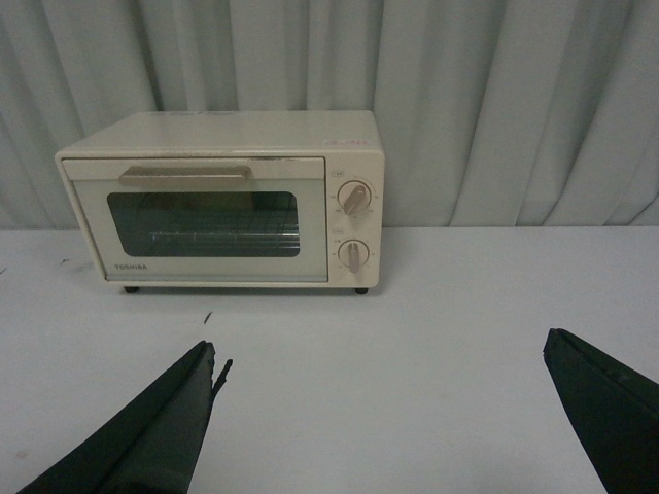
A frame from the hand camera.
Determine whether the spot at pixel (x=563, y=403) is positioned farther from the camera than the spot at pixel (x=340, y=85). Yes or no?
No
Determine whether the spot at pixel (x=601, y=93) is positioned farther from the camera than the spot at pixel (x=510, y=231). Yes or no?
No
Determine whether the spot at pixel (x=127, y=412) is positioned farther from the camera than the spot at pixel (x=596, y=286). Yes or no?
No
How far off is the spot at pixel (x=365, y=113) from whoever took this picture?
About 568 millimeters.
